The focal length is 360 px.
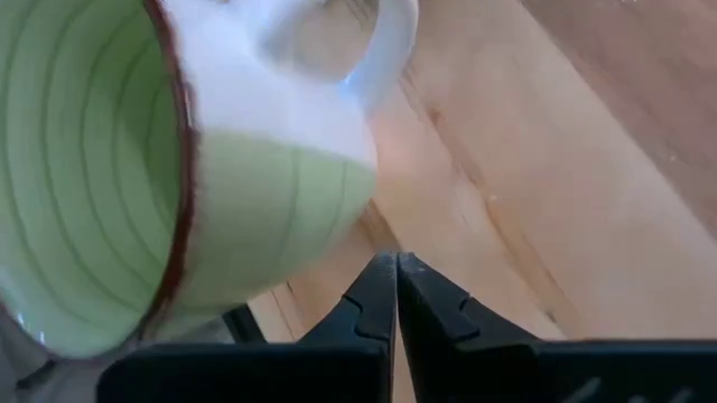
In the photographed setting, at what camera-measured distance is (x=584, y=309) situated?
0.125 m

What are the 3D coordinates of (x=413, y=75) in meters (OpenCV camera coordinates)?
(0.020, -0.051, 0.146)

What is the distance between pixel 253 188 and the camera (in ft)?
0.231

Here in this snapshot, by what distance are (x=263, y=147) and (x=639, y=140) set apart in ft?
0.379

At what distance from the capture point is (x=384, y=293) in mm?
77

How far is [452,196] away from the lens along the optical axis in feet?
0.469

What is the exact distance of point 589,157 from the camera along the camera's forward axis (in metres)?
0.120

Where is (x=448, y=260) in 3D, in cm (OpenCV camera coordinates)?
(3.4, 2.3, 14.6)

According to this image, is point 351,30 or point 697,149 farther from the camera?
point 351,30

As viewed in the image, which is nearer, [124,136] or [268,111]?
[268,111]

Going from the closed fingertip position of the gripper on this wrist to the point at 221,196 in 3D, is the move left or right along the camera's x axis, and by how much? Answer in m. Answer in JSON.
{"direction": "left", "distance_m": 0.036}

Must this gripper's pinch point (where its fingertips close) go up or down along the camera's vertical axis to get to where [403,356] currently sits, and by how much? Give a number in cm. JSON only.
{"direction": "down", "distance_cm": 4.8}

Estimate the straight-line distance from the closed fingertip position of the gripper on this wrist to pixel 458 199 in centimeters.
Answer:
4.7

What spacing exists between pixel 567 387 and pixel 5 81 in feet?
0.436

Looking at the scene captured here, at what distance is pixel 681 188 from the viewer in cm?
11.0

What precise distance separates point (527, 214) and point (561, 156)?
0.023 metres

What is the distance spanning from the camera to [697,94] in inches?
4.20

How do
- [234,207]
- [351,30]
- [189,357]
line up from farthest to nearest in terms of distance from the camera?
[351,30] → [234,207] → [189,357]

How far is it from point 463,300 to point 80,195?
0.346ft

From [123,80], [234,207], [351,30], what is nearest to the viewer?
[234,207]

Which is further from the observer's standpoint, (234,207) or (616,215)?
(616,215)

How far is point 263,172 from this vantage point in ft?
0.235

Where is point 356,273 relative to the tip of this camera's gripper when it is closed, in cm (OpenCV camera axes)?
(-1.4, 1.4, 5.7)

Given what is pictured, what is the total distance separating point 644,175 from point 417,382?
3.81 inches

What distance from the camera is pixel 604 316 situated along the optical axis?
12.2 cm

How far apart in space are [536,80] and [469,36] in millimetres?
30

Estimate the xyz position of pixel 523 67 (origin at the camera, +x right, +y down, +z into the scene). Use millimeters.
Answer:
(57, -48, 128)
